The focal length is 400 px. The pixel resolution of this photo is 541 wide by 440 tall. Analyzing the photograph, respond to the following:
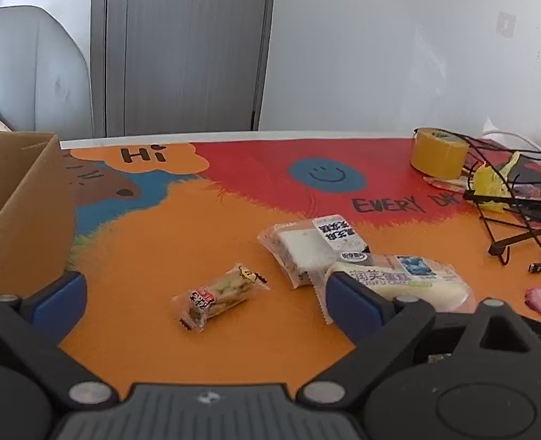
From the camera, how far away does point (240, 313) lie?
262 millimetres

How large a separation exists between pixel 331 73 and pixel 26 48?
1.044 metres

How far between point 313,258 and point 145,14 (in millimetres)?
1665

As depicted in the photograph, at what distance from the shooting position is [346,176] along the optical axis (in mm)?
472

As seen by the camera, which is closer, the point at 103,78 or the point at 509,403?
the point at 509,403

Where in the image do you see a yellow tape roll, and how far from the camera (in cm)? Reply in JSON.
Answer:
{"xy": [439, 153], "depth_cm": 49.5}

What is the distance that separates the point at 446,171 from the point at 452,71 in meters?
0.542

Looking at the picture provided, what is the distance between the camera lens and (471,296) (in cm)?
28.0

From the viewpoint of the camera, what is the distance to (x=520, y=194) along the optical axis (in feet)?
1.596

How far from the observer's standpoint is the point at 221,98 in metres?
1.923

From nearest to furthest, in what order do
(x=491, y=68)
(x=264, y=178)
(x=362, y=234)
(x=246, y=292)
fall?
(x=246, y=292) → (x=362, y=234) → (x=264, y=178) → (x=491, y=68)

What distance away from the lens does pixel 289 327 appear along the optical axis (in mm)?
258

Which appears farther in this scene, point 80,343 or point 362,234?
point 362,234

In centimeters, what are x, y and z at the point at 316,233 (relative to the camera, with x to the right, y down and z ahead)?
(3.6, 1.1, 30.7)

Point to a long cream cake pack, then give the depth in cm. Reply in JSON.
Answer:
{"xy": [400, 283], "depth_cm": 25.4}

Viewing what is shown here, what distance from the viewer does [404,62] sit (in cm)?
104.3

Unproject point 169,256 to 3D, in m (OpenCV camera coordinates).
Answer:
(-0.077, 0.029, 0.299)

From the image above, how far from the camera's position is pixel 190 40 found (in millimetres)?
1693

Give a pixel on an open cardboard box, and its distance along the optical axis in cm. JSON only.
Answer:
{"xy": [20, 198], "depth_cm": 16.4}

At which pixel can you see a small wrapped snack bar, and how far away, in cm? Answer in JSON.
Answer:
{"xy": [221, 294], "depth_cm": 25.2}

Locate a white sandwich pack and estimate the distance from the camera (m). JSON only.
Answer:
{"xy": [312, 247], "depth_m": 0.293}

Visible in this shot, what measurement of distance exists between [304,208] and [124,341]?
0.734 ft
